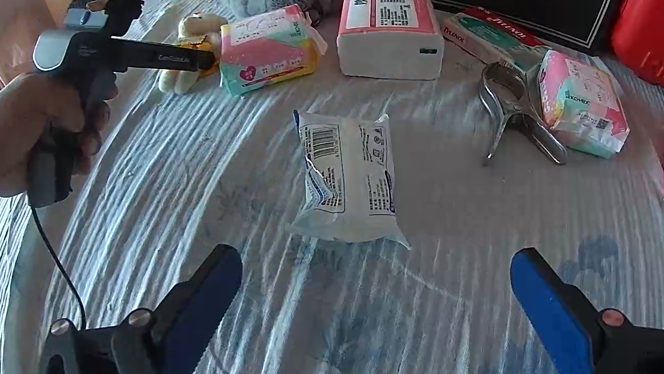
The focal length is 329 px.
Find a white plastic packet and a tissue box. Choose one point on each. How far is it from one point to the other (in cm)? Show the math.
White plastic packet: at (347, 178), depth ≈ 19.4 cm
Tissue box: at (390, 34), depth ≈ 25.3 cm
Gap across the image ≈ 11.5 cm
Depth gap = 25.3 - 19.4 = 5.9 cm
Straight-line distance = √(gap across the image² + depth gap²) = √(11.5² + 5.9²) = 12.9 cm
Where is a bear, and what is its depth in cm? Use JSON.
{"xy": [194, 28], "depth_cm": 29.6}
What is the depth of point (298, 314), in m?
0.173
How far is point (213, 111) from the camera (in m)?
0.268
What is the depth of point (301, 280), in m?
0.186
